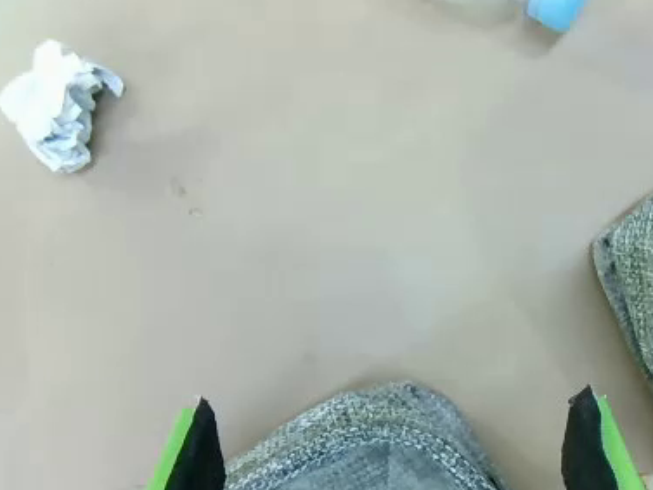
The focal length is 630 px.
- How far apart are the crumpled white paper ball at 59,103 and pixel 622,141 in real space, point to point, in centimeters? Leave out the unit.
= 23.7
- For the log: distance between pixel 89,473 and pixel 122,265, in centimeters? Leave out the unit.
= 9.6
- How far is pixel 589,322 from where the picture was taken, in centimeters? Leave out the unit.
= 22.4
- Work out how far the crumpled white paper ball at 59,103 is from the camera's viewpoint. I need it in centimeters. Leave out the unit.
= 25.5
